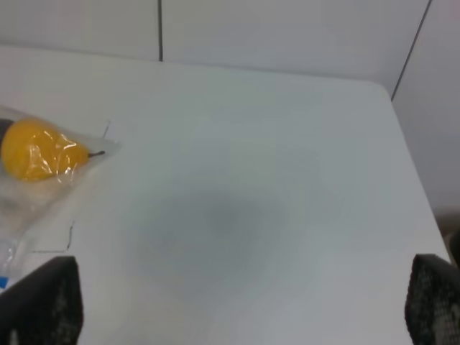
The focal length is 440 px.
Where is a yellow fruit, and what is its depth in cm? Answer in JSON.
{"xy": [36, 150], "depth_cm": 49.5}
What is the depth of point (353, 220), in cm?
52.1
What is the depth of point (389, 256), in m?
0.490
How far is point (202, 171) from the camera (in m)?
0.553
